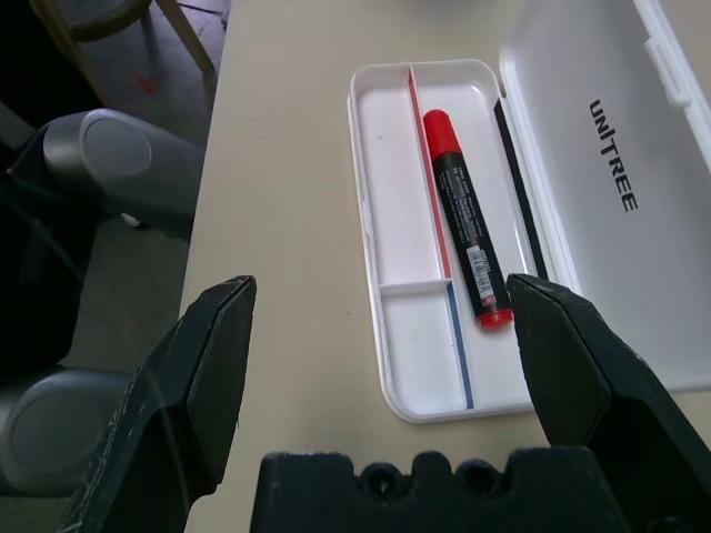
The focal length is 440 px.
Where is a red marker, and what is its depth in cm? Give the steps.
Pixel: (466, 238)
Endpoints: (448, 225), (481, 215)
Size in pixels = √((481 - 448)² + (225 - 215)²) = 34 px
True size ≈ 1.7 cm
Depth = focal length · true size / size in pixels = 440 · 1.7 / 34 = 22.0 cm
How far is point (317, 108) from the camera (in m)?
0.261
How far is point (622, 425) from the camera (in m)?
0.077
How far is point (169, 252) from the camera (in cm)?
107.0
